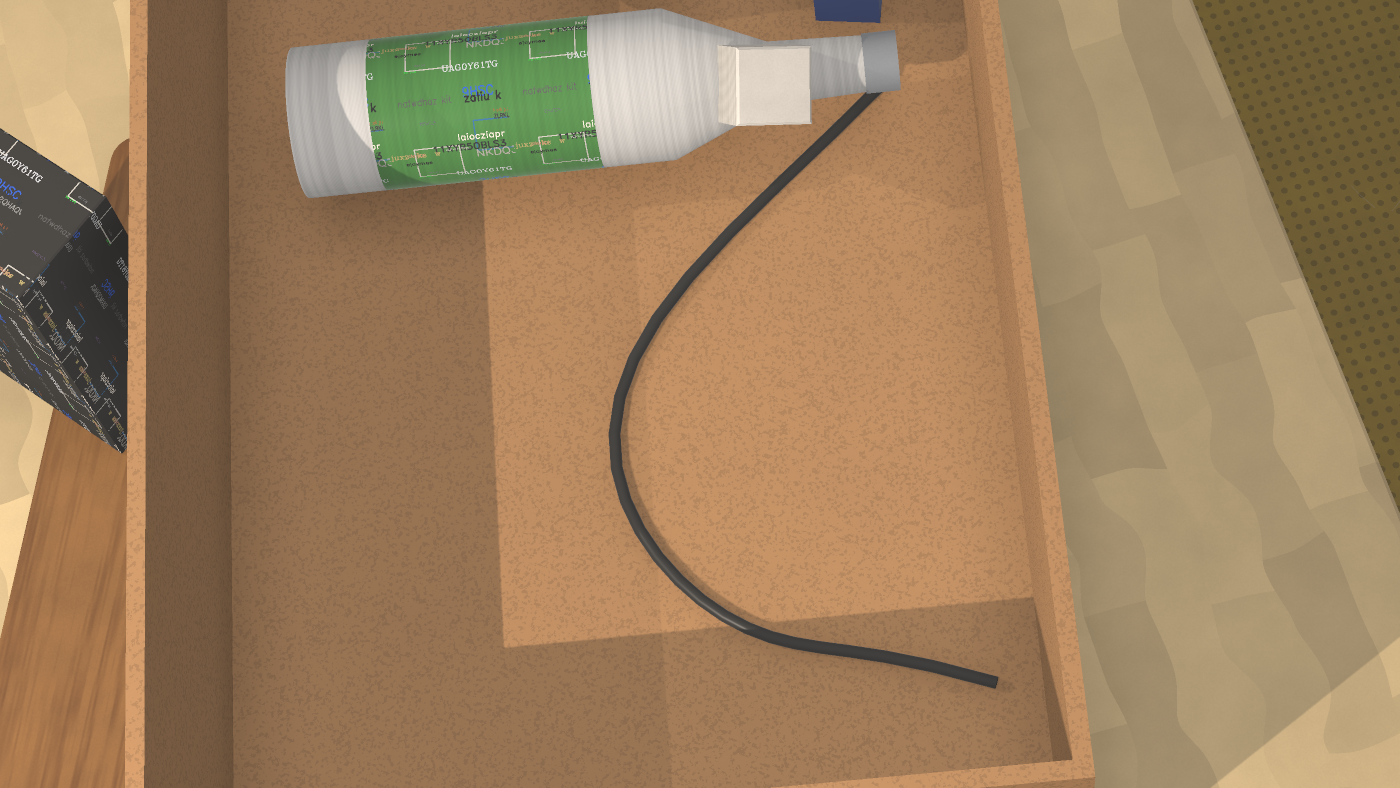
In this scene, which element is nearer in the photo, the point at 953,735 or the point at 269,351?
the point at 953,735

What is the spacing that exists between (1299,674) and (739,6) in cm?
45.2

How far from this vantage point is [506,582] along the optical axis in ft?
4.939

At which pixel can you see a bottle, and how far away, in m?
(530, 98), 1.531 m

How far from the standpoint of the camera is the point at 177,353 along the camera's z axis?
1.449 m

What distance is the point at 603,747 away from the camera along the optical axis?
57.78 inches

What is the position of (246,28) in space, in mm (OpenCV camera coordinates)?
(-238, -192, 1645)

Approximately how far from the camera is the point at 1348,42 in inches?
97.61

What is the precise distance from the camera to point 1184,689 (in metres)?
1.458

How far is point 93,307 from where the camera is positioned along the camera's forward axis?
145.2 cm

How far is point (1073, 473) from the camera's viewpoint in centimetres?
150.7

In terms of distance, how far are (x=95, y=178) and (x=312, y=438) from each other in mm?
196

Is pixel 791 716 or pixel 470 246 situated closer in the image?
pixel 791 716

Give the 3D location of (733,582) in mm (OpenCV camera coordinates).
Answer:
(16, 90, 1495)

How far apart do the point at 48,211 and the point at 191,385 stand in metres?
0.114

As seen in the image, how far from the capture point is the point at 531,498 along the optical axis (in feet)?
4.994

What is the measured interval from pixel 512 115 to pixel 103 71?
0.828 feet
